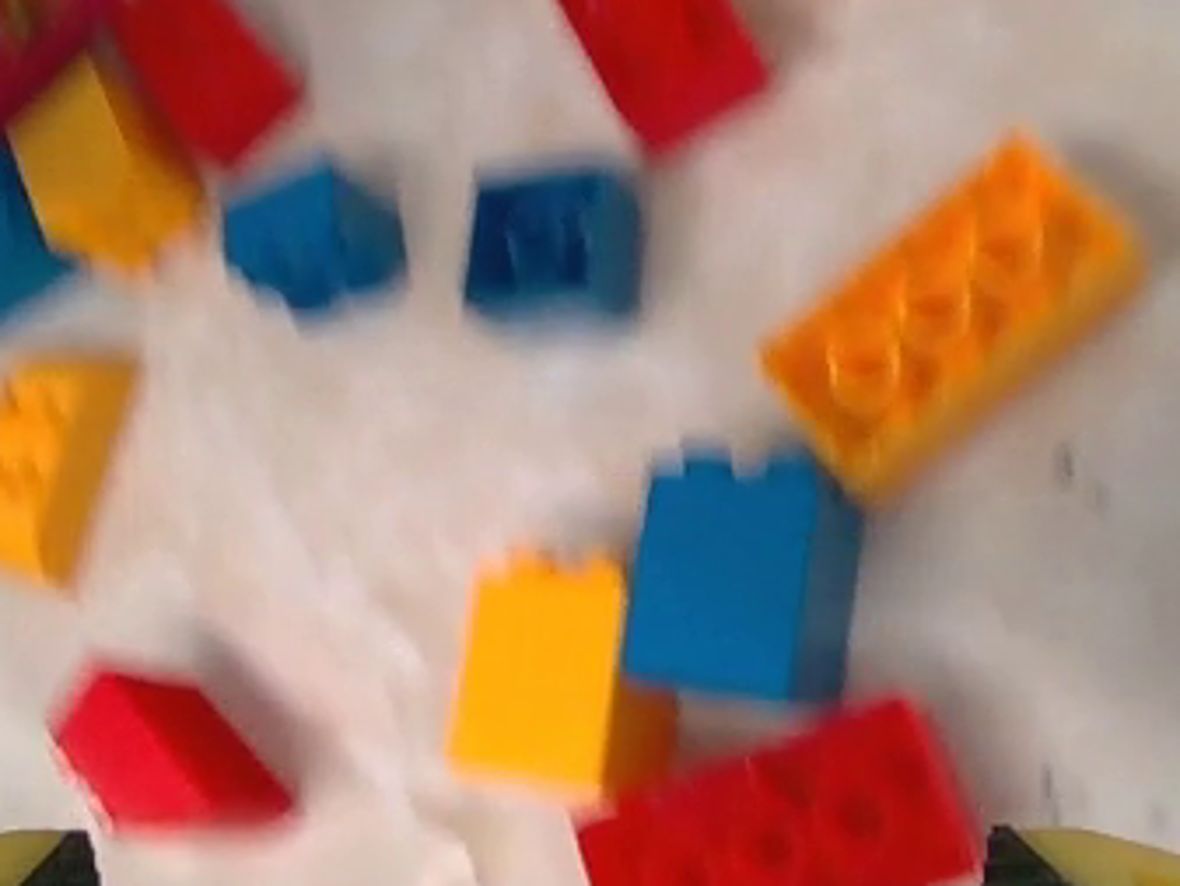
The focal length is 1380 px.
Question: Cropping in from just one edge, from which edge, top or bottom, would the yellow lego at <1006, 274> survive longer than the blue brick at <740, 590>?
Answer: bottom

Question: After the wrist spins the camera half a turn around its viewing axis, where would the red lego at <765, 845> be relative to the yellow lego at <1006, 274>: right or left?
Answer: right

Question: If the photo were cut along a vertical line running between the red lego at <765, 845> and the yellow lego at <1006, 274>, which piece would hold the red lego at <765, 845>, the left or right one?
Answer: left

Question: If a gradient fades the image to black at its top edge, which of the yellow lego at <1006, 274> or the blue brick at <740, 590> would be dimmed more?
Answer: the yellow lego

